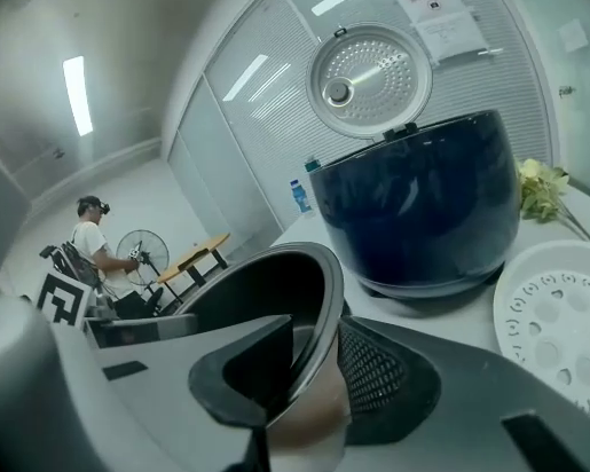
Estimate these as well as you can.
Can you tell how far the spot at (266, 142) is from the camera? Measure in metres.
1.344 m.
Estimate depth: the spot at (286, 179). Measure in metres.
1.442 m.
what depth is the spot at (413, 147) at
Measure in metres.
0.100 m.
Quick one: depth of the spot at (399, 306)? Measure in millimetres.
213 mm.
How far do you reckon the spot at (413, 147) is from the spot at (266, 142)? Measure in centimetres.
147.3 cm.
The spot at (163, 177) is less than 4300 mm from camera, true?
Yes.
